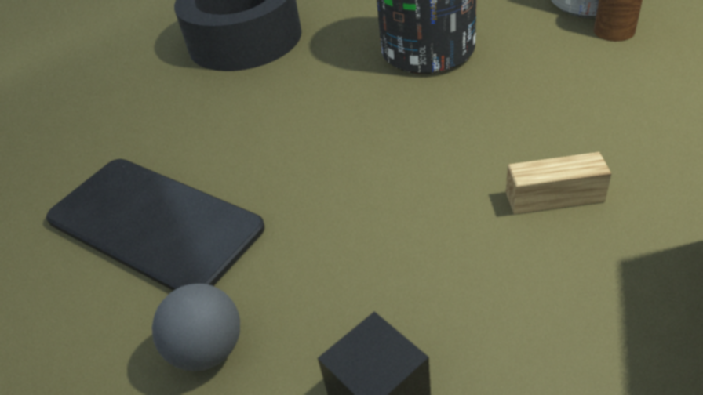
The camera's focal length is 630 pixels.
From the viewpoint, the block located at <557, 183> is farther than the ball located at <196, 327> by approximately 7 cm.
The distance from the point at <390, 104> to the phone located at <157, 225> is 21 cm.
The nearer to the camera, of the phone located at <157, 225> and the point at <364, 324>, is the point at <364, 324>.
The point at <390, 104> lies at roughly 53 cm from the camera.
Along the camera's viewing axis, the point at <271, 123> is 53 cm out.
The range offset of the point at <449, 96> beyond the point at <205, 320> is 19 cm.
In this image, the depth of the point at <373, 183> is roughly 47 cm.
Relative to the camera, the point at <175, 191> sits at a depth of 47 cm.
